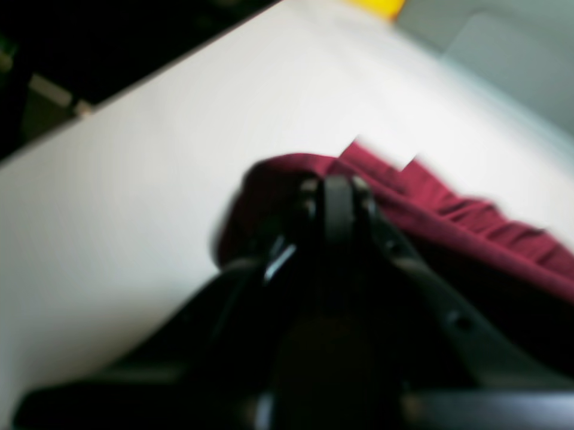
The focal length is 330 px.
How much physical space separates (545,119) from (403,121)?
0.310m

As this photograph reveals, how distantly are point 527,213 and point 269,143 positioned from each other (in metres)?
0.348

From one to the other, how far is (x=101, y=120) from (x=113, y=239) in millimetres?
125

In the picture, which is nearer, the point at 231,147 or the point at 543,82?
the point at 231,147

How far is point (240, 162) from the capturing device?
0.327 metres

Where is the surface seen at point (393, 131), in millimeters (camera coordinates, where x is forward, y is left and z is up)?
(417, -142, 111)

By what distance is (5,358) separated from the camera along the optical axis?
20.7cm

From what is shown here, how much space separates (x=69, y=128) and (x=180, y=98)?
4.08 inches

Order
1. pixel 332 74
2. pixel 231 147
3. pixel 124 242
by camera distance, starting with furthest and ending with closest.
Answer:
pixel 332 74 > pixel 231 147 > pixel 124 242

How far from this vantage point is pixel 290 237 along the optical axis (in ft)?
0.298

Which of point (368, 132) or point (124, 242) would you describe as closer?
point (124, 242)

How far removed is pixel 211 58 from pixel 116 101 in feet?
0.430

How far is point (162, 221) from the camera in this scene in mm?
275

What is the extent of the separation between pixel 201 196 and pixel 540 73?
567 mm

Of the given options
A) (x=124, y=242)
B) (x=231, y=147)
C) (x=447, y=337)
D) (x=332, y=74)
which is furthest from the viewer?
(x=332, y=74)

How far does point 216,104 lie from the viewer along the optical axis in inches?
14.35

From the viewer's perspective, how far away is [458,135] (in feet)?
1.478

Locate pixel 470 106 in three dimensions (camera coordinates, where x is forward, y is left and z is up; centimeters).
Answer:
(50.2, -30.2, 17.9)

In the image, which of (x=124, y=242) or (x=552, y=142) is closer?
(x=124, y=242)

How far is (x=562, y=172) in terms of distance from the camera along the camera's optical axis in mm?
473

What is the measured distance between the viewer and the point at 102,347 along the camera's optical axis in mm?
220

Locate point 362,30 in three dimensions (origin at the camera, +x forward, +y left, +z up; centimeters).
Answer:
(55.2, -13.2, 32.0)

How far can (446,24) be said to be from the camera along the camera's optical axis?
0.511 metres
